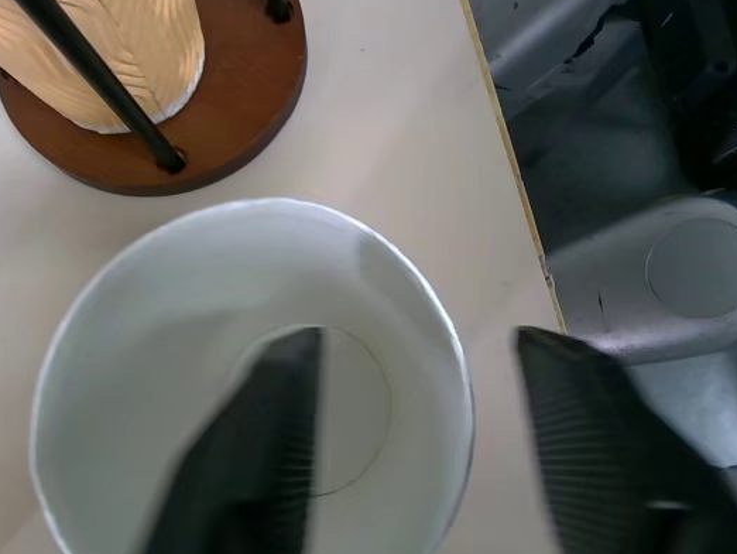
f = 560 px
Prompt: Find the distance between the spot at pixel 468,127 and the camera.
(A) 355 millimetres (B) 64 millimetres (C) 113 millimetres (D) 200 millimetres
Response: (D)

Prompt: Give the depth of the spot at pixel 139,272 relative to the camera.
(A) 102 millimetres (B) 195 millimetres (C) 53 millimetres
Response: (A)

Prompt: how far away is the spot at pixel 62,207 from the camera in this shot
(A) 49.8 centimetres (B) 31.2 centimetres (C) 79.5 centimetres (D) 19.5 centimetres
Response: (D)

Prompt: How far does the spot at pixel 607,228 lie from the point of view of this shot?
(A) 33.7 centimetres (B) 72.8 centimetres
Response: (A)

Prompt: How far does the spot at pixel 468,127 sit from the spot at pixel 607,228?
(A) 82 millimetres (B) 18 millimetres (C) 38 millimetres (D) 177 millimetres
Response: (D)

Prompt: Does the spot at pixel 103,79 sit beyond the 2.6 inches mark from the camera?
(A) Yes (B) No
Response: (A)

